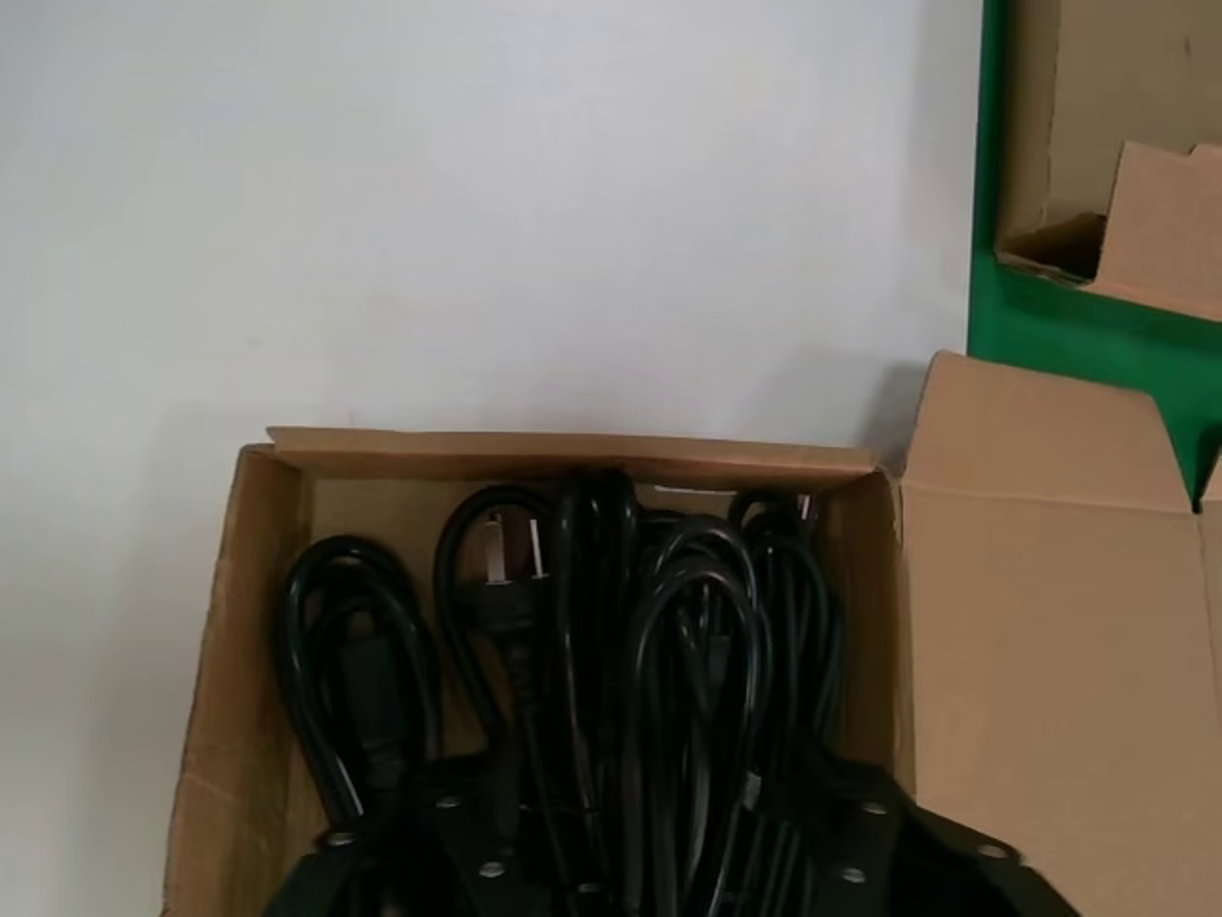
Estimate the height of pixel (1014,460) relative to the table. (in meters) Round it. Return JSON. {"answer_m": 0.03}
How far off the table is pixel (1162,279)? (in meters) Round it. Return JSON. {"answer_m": 0.05}
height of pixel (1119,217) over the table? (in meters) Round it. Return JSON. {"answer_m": 0.05}
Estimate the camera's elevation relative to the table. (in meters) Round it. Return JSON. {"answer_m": 0.26}
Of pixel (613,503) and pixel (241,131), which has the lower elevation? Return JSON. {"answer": "pixel (241,131)"}
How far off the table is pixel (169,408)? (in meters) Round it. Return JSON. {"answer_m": 0.00}
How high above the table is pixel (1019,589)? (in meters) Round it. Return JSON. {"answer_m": 0.03}
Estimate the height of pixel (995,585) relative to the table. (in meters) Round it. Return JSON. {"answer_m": 0.04}
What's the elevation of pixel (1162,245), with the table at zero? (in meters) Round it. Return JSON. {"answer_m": 0.05}
